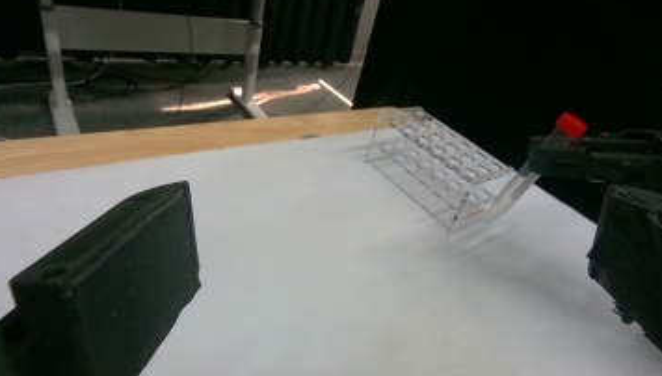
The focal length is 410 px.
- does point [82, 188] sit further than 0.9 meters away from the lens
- no
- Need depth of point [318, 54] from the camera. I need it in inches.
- approximately 103.2 inches
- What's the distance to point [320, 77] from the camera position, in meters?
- approximately 2.517 meters
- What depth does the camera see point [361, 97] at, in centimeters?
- approximately 171.2 centimeters
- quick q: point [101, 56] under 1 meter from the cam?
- no
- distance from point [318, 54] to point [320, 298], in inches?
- approximately 97.7 inches
